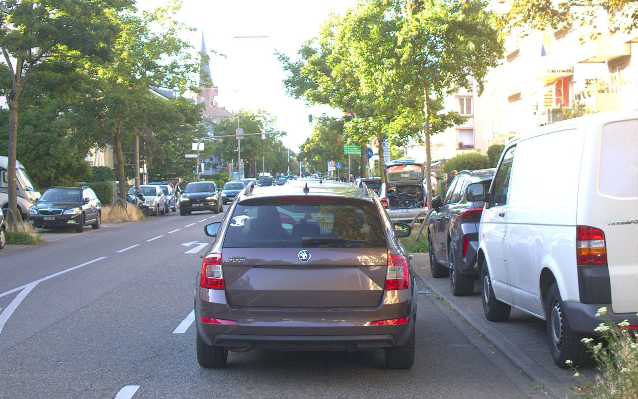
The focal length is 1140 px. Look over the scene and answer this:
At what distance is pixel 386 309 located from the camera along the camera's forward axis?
8110mm

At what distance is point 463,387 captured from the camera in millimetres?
8503

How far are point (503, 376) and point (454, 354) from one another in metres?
1.17

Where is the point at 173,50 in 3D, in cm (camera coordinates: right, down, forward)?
(-557, -560, 4431)

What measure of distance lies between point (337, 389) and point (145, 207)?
41.7 m

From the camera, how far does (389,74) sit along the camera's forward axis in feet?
80.4

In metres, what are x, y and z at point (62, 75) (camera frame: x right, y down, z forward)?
(-7.27, -3.40, 32.53)

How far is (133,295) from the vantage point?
14823 millimetres

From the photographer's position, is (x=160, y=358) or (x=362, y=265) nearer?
(x=362, y=265)

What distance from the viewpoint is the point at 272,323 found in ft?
26.3

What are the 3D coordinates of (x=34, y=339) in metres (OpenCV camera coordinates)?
(-2.69, 1.37, 10.83)

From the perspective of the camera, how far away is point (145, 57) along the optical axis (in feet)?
148

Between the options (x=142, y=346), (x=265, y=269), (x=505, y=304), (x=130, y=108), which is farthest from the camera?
(x=130, y=108)

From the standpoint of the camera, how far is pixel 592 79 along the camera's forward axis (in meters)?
58.6

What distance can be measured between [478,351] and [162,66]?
3729 centimetres

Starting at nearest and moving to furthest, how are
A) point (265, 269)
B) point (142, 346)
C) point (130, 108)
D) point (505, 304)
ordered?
point (265, 269) < point (142, 346) < point (505, 304) < point (130, 108)

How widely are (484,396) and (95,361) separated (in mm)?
3348

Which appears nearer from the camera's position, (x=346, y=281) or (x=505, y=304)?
(x=346, y=281)

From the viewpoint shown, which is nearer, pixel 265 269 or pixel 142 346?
pixel 265 269

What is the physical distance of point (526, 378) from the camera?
29.0 ft

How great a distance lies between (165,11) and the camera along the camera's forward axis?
48.7m

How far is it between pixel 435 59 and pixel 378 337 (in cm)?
1737

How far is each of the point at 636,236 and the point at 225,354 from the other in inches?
125
